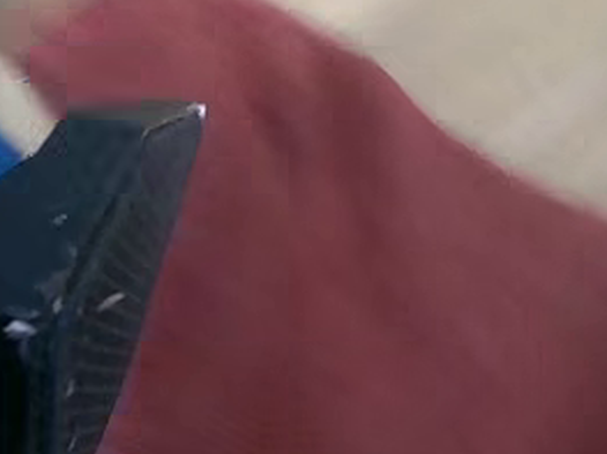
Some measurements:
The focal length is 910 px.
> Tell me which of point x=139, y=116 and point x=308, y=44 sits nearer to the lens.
point x=139, y=116
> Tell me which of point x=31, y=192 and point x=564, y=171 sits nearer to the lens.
point x=31, y=192
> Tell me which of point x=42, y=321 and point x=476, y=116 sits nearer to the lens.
point x=42, y=321
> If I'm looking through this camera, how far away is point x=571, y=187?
0.173 m
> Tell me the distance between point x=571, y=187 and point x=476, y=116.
0.024 m
